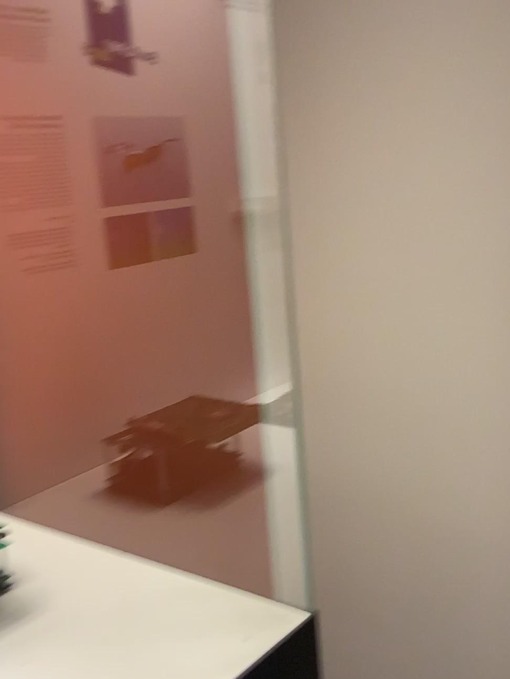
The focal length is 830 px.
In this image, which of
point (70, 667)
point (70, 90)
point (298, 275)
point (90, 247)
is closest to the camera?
point (70, 667)

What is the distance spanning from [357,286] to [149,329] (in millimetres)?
412

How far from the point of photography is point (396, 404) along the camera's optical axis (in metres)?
1.63

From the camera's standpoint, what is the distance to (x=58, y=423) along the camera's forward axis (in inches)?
55.0

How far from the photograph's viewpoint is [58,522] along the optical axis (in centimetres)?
132

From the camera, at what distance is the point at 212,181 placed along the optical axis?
1.64m

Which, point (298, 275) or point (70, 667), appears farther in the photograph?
point (298, 275)

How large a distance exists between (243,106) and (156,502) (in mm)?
629

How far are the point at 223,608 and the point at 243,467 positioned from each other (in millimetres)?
468

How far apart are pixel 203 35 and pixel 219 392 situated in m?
0.71

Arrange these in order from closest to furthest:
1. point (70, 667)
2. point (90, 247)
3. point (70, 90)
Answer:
point (70, 667)
point (70, 90)
point (90, 247)

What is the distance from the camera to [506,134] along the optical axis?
137 centimetres

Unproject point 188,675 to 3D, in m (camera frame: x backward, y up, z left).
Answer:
(-0.82, -0.32, 0.06)

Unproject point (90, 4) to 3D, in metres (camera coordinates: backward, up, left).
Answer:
(-1.34, 0.54, 0.27)

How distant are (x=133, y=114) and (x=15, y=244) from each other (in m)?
0.35

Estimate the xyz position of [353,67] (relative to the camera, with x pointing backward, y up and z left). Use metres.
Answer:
(-1.52, 0.51, -0.18)

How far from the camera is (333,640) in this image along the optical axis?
187cm

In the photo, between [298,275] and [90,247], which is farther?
[298,275]

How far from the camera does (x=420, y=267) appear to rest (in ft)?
5.02

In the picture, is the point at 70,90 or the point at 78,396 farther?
the point at 78,396

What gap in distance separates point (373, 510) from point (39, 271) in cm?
84

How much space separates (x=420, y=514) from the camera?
1.65 m

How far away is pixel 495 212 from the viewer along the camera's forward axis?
4.64ft
